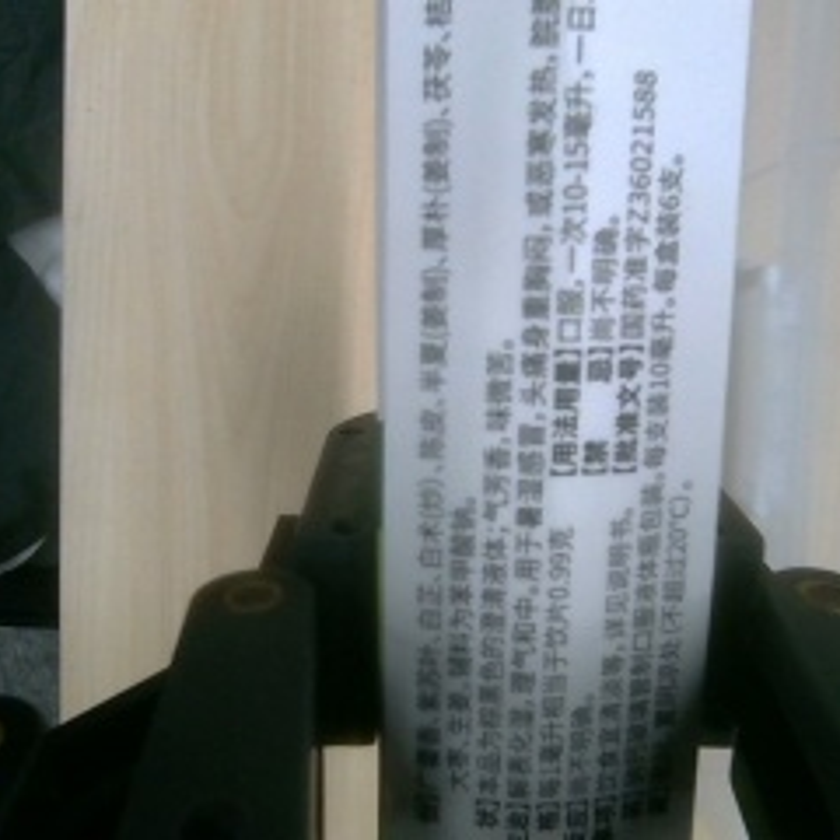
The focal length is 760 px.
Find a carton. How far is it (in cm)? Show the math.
Pixel: (561, 351)
Endpoints: (379, 416), (722, 422)
Size in the image = √((722 − 379)² + (422 − 416)²) = 343 px
Physical size ≈ 3.1 cm
Depth = focal length × physical size ÷ size in the image = 760 × 3.1 ÷ 343 = 6.9 cm
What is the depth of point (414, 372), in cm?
6.8
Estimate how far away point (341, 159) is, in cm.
26.9
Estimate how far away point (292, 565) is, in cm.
7.8
